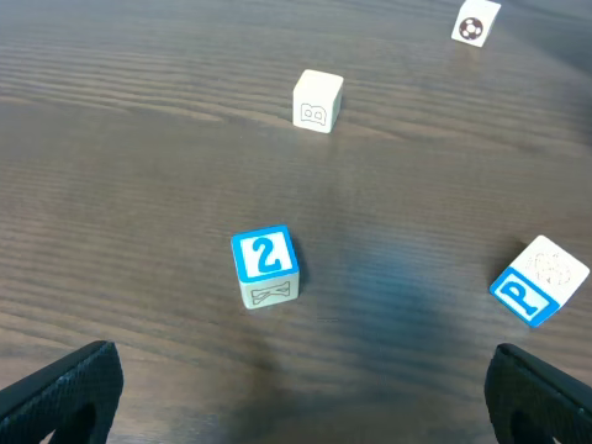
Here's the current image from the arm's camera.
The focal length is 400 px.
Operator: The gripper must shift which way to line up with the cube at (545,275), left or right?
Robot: right
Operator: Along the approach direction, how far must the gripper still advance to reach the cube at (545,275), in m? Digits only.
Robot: 0.097
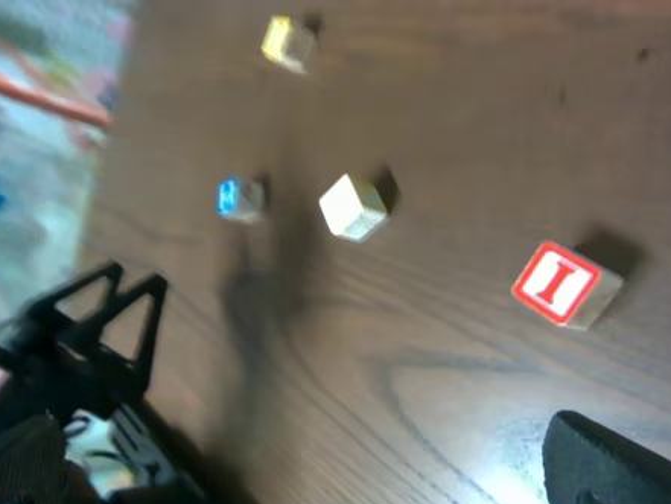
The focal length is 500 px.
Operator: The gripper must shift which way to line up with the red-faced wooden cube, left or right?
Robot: right
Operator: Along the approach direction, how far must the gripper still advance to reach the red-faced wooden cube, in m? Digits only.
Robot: 0.125
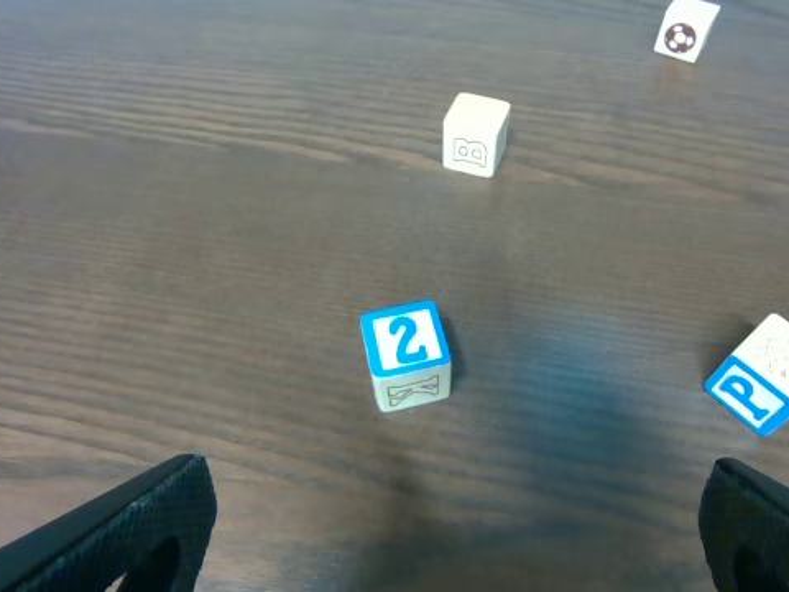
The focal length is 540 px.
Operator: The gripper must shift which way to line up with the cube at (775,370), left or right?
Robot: right
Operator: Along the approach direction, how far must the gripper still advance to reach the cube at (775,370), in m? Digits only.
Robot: 0.096
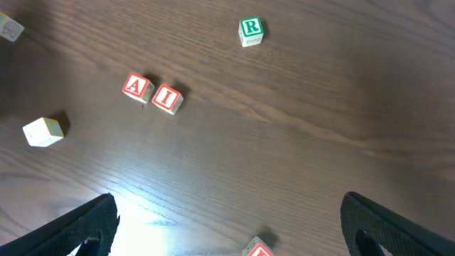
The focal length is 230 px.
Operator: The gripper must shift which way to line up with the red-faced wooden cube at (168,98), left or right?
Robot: left
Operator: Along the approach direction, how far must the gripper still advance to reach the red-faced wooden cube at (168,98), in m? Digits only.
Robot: 0.237
